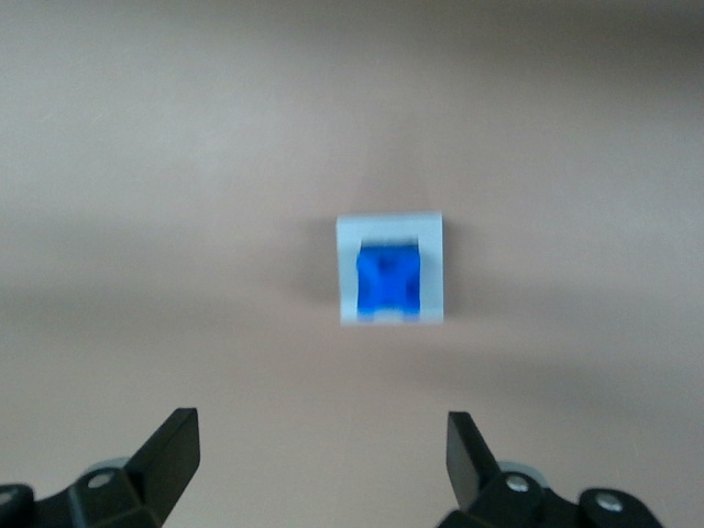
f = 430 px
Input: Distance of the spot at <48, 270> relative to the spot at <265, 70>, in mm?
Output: approximately 347 millimetres
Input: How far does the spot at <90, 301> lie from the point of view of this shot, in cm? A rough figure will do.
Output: approximately 50 centimetres
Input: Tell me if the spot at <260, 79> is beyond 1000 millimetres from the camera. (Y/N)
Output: N
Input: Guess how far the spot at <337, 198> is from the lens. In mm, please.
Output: approximately 457 millimetres
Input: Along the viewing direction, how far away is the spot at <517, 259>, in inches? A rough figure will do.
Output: approximately 18 inches
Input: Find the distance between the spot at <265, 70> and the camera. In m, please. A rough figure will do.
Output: approximately 0.44 metres
